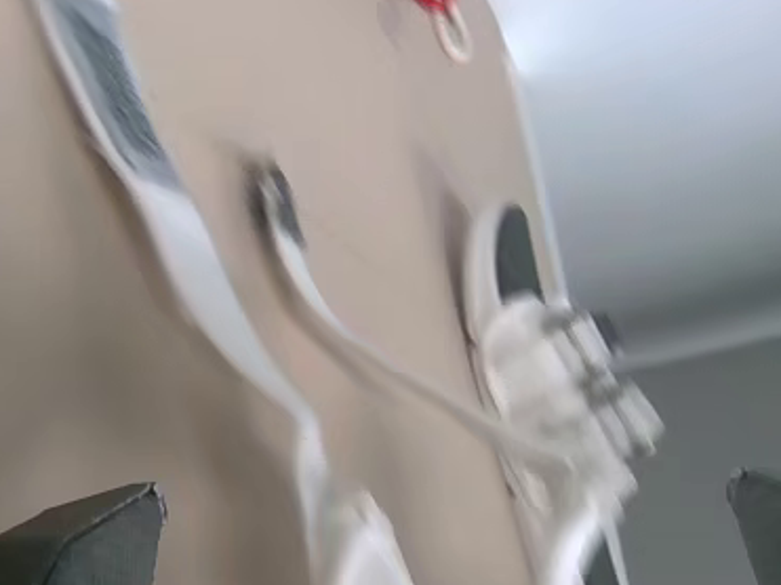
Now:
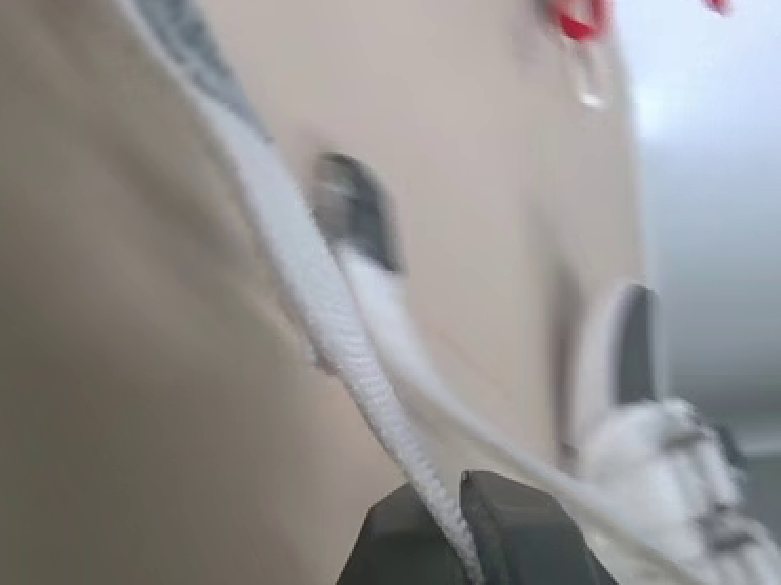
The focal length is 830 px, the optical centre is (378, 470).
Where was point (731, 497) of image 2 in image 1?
[600, 362]
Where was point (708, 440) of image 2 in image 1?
[581, 322]
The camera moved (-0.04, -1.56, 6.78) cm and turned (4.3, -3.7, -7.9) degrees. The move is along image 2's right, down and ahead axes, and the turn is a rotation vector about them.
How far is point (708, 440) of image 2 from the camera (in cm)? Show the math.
Match in image 1: (581, 322)
Lens distortion: small
Corrected for the turn = (581, 322) rotated by (-4.3, 3.7, 7.9) degrees = (651, 416)
Parallax in x = 651 - 708 = -57 px
Pixels from centre = 651 - 378 = 273 px
Depth = (focal length * move right - pixels from centre * move ahead) / parallax = (830 * (-0.04) - 273 * 6.78) / (-57) = (-33.2 - 1850.94) / (-57) = -1884.14 / (-57) = 33.1 cm
